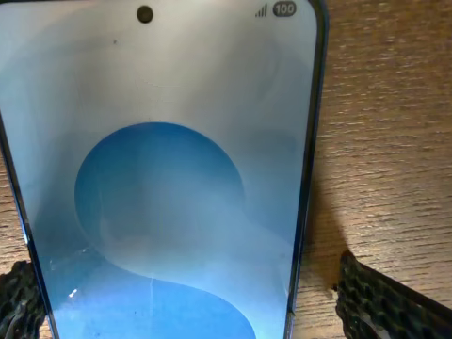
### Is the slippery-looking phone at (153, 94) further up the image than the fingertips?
Yes.

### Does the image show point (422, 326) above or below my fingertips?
Point (422, 326) appears below the fingertips in the image.

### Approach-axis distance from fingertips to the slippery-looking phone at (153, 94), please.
About 0.5 cm along the axis.

